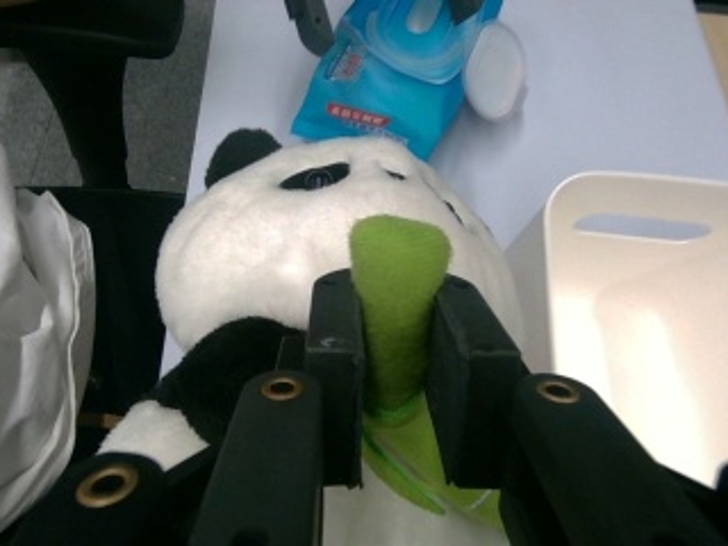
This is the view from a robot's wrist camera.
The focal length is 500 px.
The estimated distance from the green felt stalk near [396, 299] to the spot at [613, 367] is 14 inches.
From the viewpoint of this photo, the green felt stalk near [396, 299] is 4 inches away.
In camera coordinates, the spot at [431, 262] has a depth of 4 inches.
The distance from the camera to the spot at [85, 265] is 16 inches.
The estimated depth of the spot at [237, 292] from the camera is 5 inches.
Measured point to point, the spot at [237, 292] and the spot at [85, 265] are 13 inches apart.
